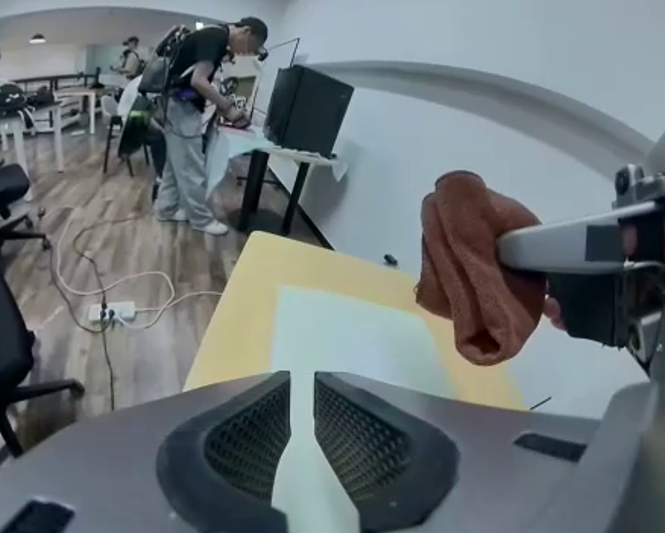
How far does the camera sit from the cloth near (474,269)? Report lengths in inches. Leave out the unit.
5.3
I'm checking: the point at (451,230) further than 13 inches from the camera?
No.
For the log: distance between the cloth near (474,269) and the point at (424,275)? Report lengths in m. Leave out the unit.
0.039
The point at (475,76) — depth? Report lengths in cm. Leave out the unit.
82.2
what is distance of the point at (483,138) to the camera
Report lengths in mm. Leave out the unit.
932
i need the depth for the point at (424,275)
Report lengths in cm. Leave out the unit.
16.8
